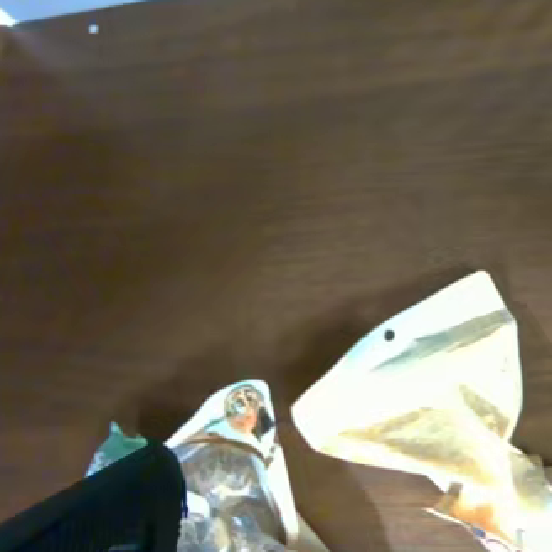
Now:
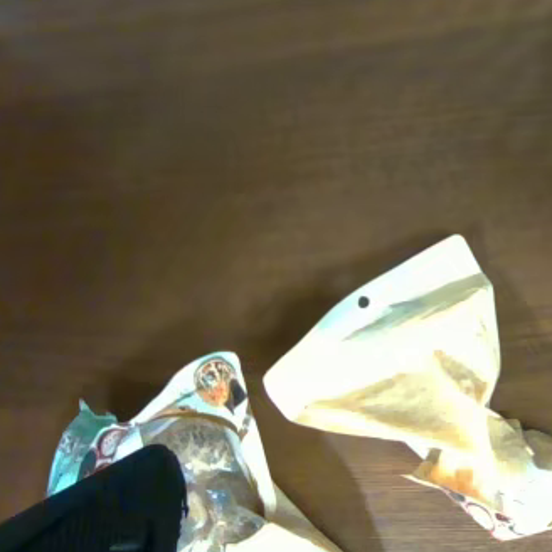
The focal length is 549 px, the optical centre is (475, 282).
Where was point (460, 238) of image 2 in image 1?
[485, 274]
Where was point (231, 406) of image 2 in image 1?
[258, 433]
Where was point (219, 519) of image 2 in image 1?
[243, 546]
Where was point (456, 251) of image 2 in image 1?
[481, 287]
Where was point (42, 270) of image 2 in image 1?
[81, 293]
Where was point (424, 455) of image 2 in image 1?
[446, 489]
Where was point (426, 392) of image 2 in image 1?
[449, 427]
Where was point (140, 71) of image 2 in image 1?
[182, 105]
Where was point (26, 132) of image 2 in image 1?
[72, 160]
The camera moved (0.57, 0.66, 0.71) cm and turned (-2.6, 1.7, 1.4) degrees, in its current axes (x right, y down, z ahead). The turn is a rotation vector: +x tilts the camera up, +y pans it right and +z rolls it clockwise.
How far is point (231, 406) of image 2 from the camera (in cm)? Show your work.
In image 1: (258, 433)
Lens distortion: small
Without the rotation = (258, 433) rotated by (2.6, -1.7, -1.4) degrees = (245, 414)
Disparity in x = 245 - 231 = 14 px
Pixels from centre = 245 - 475 = -230 px
Depth = (focal length * move right - pixels from centre * move ahead) / disparity = (549 * 0.57 - (-230) * 0.71) / 14 = (312.93 - (-163.3)) / 14 = 476.23 / 14 = 34.0 cm
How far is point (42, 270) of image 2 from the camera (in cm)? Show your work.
In image 1: (81, 293)
Lens distortion: too large to triangulate
Depth ~ 43.6 cm
